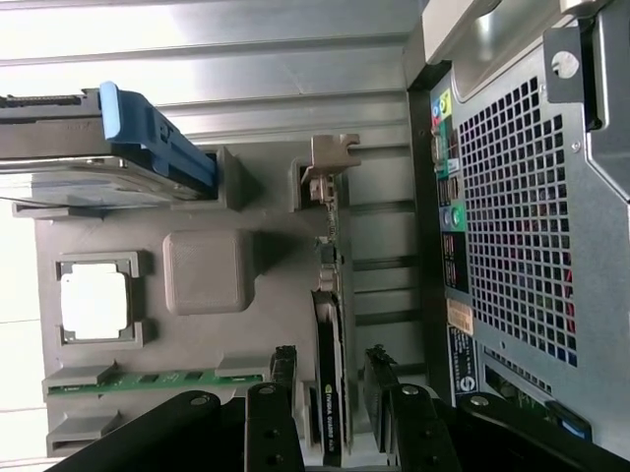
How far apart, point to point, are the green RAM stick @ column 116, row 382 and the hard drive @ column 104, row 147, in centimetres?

19.3 cm.

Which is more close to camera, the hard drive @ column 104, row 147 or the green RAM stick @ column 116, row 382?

The hard drive.

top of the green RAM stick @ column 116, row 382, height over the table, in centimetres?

2.1 cm.

